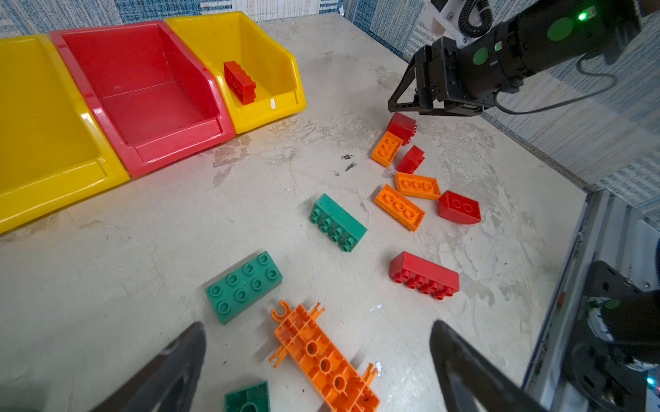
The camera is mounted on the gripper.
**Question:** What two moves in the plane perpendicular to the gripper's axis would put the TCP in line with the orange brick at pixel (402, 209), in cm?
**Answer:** Move 11.7 centimetres right and 6.2 centimetres down.

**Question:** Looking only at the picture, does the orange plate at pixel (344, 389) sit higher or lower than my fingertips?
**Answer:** The orange plate at pixel (344, 389) is lower in the picture.

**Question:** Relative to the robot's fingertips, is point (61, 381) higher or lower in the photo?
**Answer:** In the photo, point (61, 381) appears lower than the robot's fingertips.

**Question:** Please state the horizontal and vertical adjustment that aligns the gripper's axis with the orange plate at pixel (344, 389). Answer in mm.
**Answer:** Move the gripper 24 millimetres right and 127 millimetres down.

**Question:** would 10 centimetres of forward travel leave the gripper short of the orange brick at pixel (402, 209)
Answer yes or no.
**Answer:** Yes.

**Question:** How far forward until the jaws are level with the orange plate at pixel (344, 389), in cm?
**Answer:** That'd be 4.1 centimetres.

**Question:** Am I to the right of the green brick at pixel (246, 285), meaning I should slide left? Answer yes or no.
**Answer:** Yes.

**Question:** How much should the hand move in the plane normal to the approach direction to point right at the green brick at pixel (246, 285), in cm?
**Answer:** To line the gripper up with the green brick at pixel (246, 285) in its own frame, it should move 6.4 centimetres left and 7.7 centimetres down.

